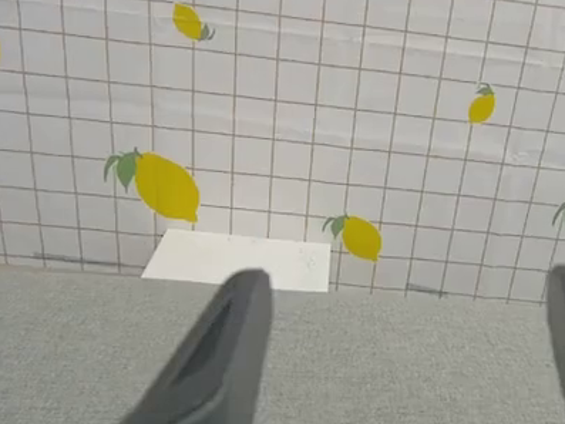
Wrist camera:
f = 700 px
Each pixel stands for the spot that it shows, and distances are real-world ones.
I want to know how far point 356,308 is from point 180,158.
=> around 55.4 cm
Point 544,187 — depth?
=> around 90.4 cm
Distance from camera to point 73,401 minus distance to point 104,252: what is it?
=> around -66.7 cm
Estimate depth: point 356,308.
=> around 42.0 cm
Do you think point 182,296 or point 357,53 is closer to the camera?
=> point 182,296
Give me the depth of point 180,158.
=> around 93.0 cm
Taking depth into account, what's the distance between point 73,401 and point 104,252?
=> around 68.4 cm
